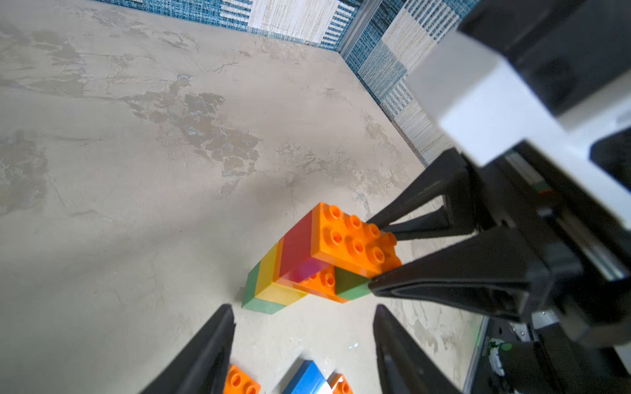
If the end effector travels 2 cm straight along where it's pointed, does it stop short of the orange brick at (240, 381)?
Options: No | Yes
Yes
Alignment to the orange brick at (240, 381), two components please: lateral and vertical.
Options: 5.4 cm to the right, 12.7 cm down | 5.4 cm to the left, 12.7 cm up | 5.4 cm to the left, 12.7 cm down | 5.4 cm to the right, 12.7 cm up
5.4 cm to the left, 12.7 cm down
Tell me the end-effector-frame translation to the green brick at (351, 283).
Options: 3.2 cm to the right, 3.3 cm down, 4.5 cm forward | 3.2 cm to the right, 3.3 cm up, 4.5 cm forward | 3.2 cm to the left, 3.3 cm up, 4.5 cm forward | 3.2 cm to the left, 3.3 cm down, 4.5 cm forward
3.2 cm to the right, 3.3 cm down, 4.5 cm forward
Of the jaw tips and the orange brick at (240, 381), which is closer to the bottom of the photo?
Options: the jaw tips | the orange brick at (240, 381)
the orange brick at (240, 381)
